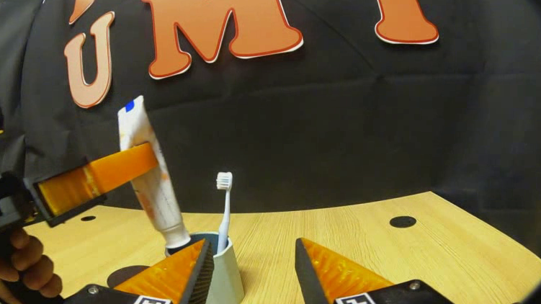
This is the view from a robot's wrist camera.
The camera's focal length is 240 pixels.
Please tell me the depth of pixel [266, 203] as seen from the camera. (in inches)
Approximately 22.5 inches.
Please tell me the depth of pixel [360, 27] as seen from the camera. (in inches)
Approximately 15.5 inches.
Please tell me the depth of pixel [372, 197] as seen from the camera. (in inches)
Approximately 20.5 inches.
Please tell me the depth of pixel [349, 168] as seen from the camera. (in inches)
Approximately 20.0 inches.
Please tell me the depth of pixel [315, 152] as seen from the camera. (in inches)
Approximately 20.0 inches.
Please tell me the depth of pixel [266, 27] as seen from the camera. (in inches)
Approximately 16.7 inches.
